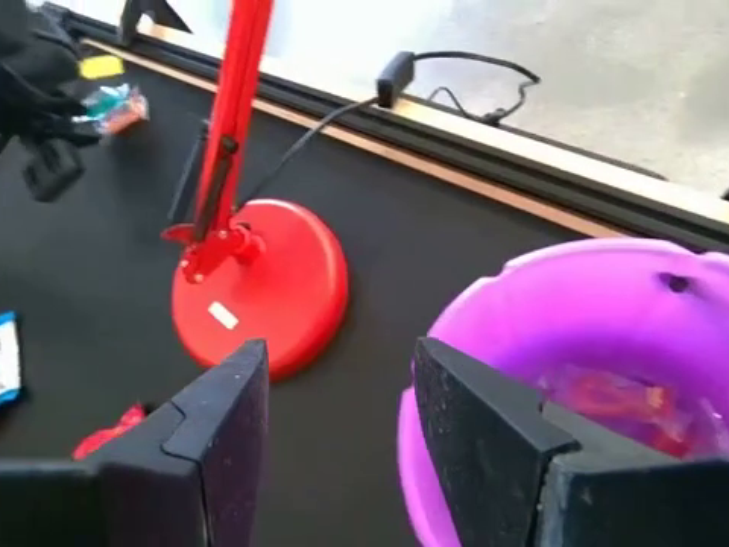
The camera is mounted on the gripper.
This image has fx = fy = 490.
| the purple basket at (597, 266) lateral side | Right. |
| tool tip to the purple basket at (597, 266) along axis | 10.9 cm. |
